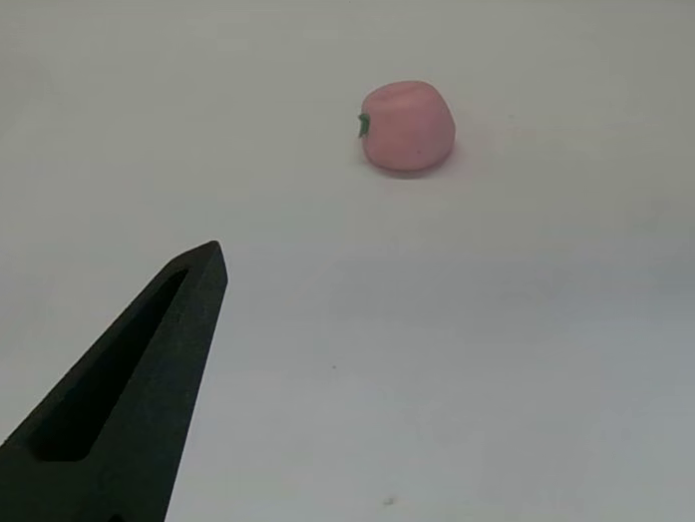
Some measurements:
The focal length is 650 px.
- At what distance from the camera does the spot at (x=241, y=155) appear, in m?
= 0.444
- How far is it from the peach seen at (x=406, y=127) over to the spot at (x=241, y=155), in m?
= 0.116
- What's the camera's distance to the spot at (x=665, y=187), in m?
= 0.392
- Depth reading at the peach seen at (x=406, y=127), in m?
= 0.400
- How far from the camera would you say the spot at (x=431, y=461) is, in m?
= 0.266
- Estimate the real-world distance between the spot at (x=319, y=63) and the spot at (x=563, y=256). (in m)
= 0.281
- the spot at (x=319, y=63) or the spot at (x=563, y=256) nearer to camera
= spot at (x=563, y=256)
